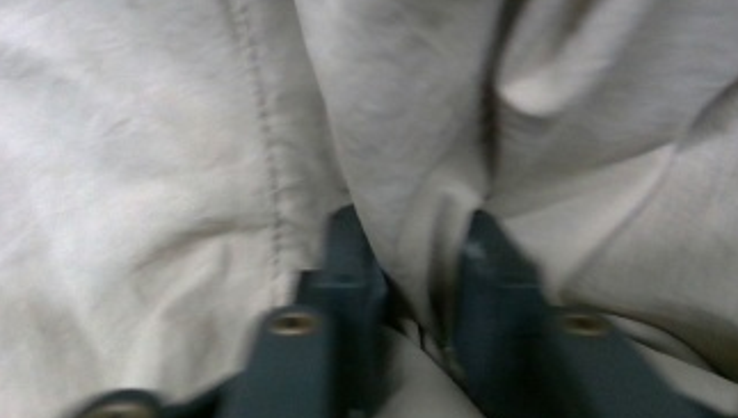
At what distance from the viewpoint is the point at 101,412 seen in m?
0.058

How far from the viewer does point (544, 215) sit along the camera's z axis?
11.6 cm

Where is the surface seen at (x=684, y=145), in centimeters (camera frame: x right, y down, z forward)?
(6.9, -1.4, 10.9)

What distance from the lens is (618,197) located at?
11.0 centimetres

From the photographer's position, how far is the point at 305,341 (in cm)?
6.7

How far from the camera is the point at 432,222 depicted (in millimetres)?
101

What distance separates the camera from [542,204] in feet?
0.381

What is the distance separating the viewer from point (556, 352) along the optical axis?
0.067 meters

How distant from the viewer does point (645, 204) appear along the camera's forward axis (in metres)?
0.108

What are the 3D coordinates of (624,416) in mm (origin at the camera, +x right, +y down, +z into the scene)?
(29, 23, 55)

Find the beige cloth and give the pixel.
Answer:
(113, 145)

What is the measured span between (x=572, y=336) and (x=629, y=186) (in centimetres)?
5.5
